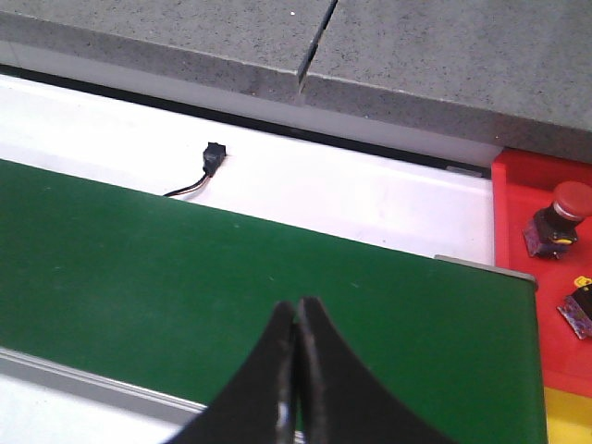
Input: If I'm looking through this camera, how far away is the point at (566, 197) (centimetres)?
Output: It's roughly 39.1 centimetres from the lens.
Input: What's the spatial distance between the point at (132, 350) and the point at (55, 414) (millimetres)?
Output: approx 99 millimetres
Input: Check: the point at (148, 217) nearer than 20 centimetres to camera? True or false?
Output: False.
